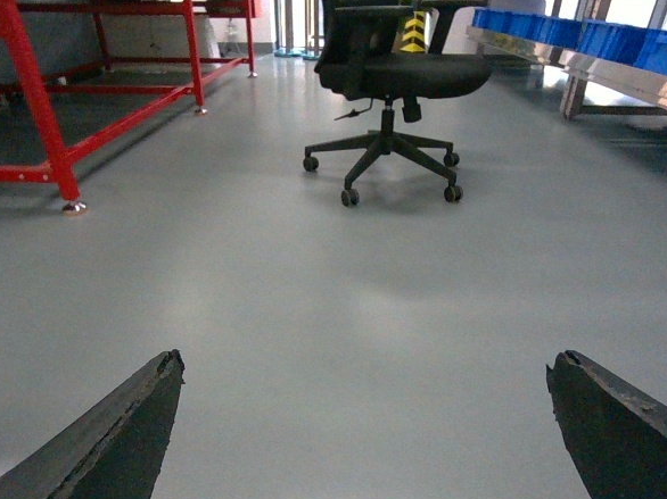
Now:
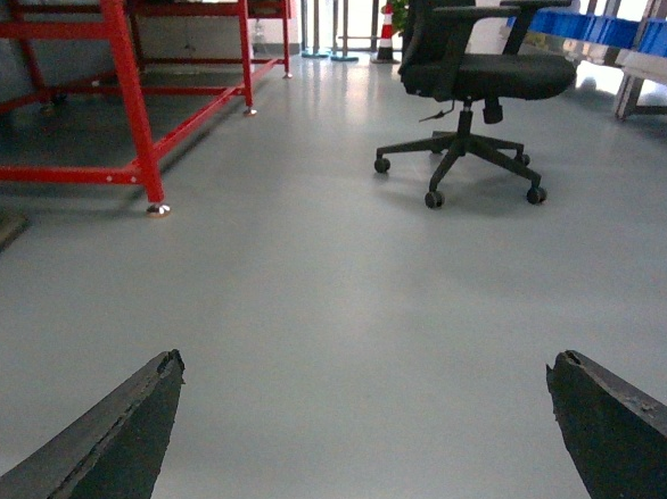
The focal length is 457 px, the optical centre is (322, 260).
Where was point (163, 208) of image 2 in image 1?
[79, 206]
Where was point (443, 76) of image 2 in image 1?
[351, 75]
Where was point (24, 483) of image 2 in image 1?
on the gripper
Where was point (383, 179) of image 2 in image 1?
[311, 177]
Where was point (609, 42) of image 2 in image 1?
[555, 42]
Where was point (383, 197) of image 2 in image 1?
[305, 195]
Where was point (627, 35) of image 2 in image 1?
[572, 36]
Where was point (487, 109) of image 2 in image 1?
[406, 108]
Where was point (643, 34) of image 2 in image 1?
[584, 35]
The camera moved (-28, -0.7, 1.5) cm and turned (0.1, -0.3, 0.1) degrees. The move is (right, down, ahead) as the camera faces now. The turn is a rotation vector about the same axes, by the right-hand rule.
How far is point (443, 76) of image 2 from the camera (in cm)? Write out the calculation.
In image 1: (351, 75)
Lens distortion: small
With the camera's turn undone = (351, 75) rotated by (-0.1, 0.3, -0.1) degrees = (353, 76)
Shift in x = 353 − 443 = -90 px
Pixels from centre = 353 − 322 = 31 px
Depth = (focal length × move right − pixels from centre × move ahead) ÷ shift = (457 × (-28) − 31 × 1.5) ÷ (-90) = (-12796 − 46.5) ÷ (-90) = -12842.5 ÷ (-90) = 142.7 cm
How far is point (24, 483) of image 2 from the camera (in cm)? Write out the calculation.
In image 1: it moves with the camera, so can't triangulate
Depth by eye ≈ 6.6 cm
